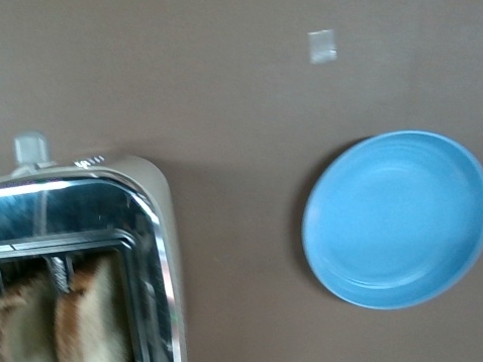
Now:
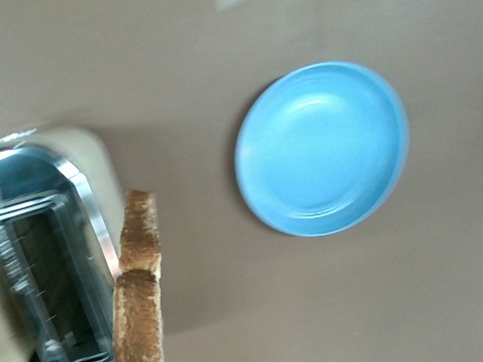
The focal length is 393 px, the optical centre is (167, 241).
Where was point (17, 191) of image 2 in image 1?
[87, 223]
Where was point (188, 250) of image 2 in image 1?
[235, 301]
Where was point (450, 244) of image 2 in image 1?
out of view
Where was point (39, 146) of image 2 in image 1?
[121, 180]
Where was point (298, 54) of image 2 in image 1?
[385, 117]
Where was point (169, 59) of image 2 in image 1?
[250, 104]
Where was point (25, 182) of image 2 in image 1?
[98, 216]
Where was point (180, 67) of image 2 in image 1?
[260, 113]
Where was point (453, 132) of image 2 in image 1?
out of view
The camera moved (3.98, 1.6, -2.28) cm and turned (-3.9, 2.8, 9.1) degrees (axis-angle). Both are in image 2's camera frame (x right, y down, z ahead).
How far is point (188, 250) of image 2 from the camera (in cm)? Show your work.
Match in image 1: (235, 301)
Lens distortion: small
Corrected for the turn = (235, 301) rotated by (3.9, -2.8, -9.1) degrees = (221, 264)
Parallax in x = 221 - 188 = 33 px
Pixels from centre = 221 - 167 = 54 px
Depth = (focal length * move right - pixels from centre * move ahead) / parallax = (393 * 3.98 - 54 * (-2.28)) / 33 = (1564.14 - (-123.12)) / 33 = 1687.26 / 33 = 51.1 cm
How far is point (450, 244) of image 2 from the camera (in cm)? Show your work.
Match in image 1: out of view, so can't triangulate
Depth by eye ~ 52.7 cm
